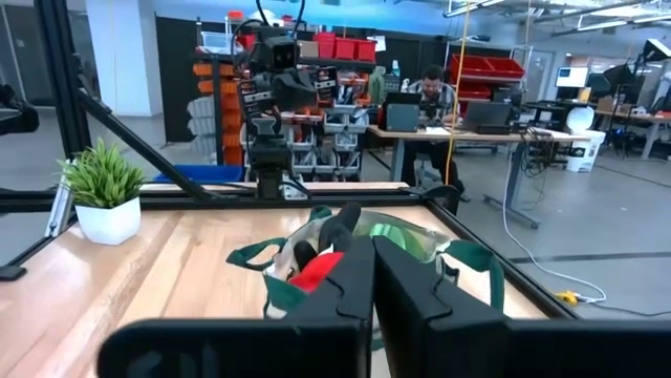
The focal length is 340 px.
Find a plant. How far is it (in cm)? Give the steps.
Location: (103, 184)
Opposite edges: (89, 148), (117, 205)
Apparent size = √((117 − 89)² + (205 − 148)²) = 64 px
True size ≈ 9.4 cm
Depth = focal length × true size ÷ apparent size = 340 × 9.4 ÷ 64 = 49.9 cm
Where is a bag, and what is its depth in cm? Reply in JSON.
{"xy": [425, 243], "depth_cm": 33.1}
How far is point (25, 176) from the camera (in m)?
2.949
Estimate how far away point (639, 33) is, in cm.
497.3
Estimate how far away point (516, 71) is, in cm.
458.1
